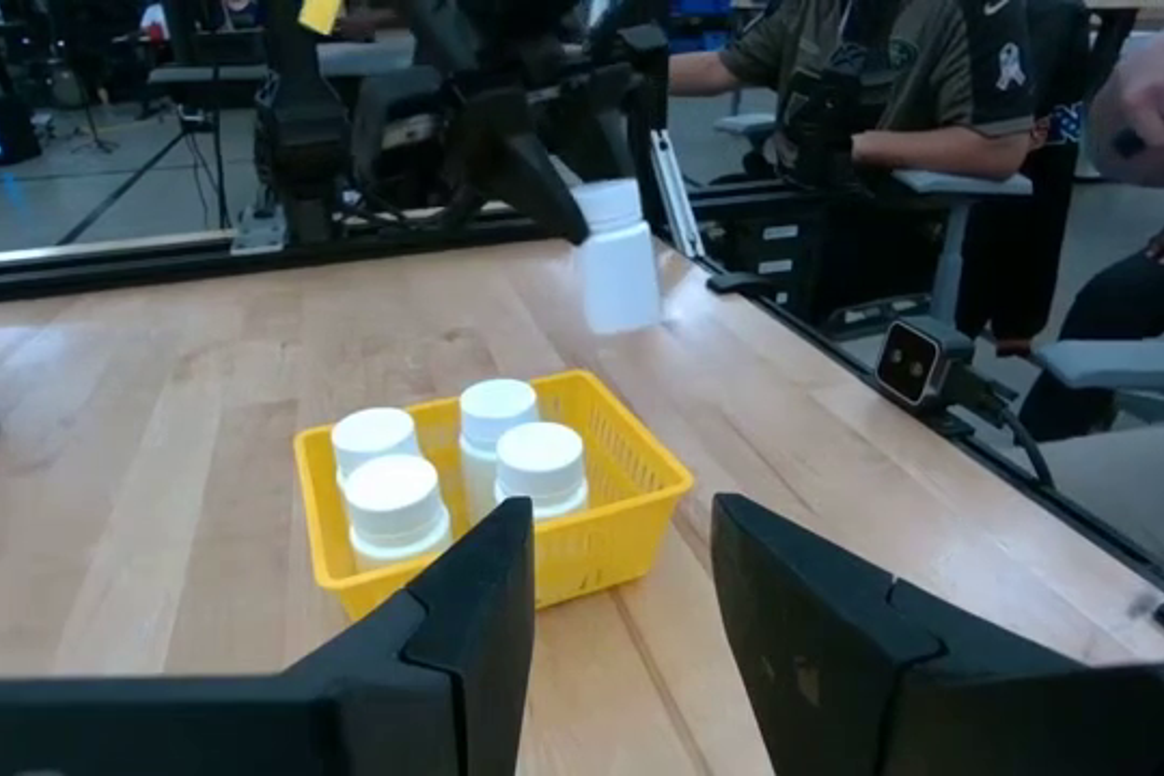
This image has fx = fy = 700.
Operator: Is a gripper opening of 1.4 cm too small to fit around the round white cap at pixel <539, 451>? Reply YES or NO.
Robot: YES.
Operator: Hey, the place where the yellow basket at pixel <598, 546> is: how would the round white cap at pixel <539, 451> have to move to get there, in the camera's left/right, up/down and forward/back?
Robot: Right by 2.3 cm, down by 3.8 cm, forward by 0.2 cm.
